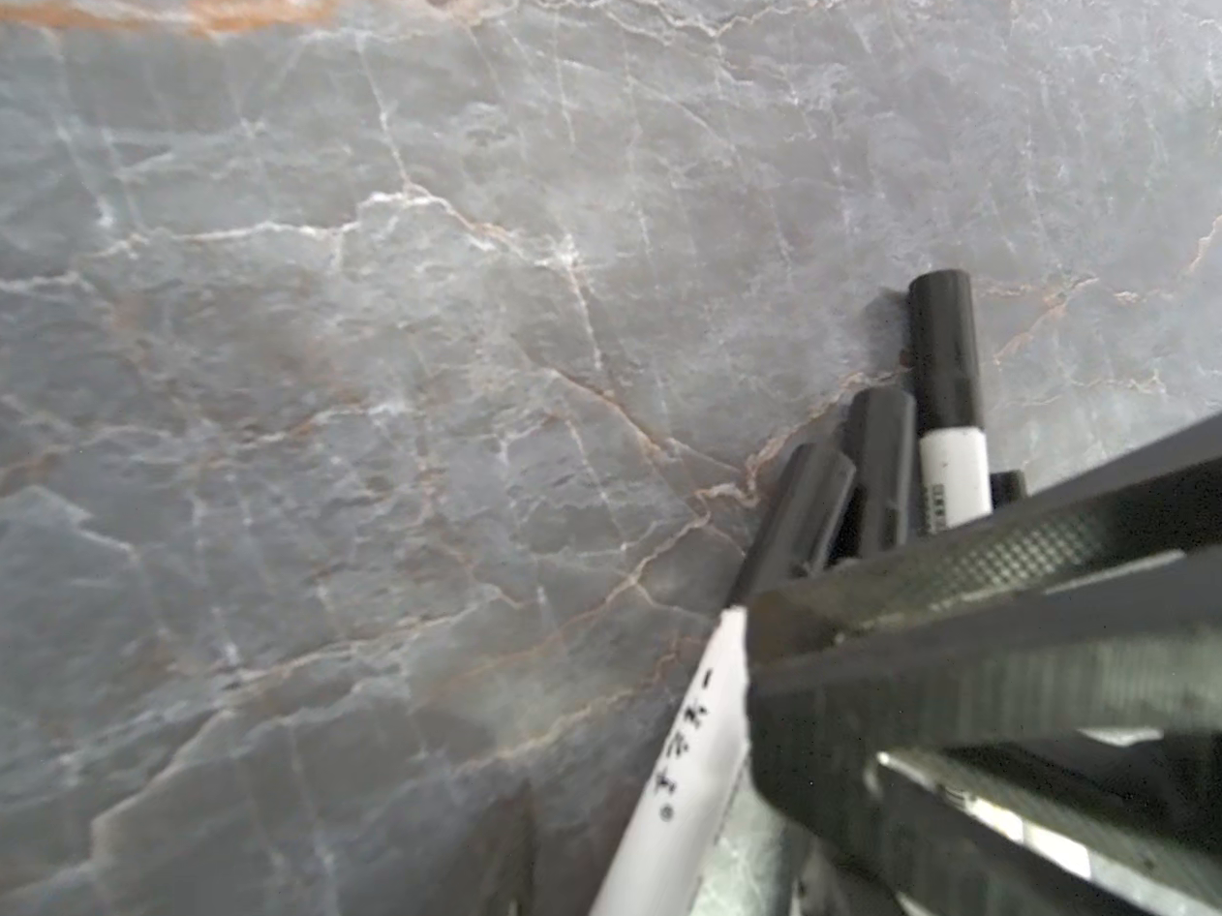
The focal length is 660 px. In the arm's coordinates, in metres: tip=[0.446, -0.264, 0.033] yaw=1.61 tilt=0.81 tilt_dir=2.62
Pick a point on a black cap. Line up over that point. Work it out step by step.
Black cap: at (943, 346)
Going straight down, the gripper lands at: (643, 842)
Offset right in the image: about 0.076 m
Offset up in the image: about 0.084 m
Image right, in the arm's axes = (cos(yaw), sin(yaw)) = (cos(1.61), sin(1.61)) = (-0.039, 0.999)
Image up, in the arm's axes = (-sin(yaw), cos(yaw)) = (-0.999, -0.039)
Move = offset right * image right + offset up * image up = 0.076 * (-0.039, 0.999) + 0.084 * (-0.999, -0.039) = (-0.087, 0.073) m
Goal = tip + move = (0.446, -0.264) + (-0.087, 0.073) = (0.359, -0.191) m
Distance to move = sqrt((-0.087)^2 + 0.073^2) = 0.114 m
Lined up already (within 0.02 m)? 0.114 >= 0.02, so no
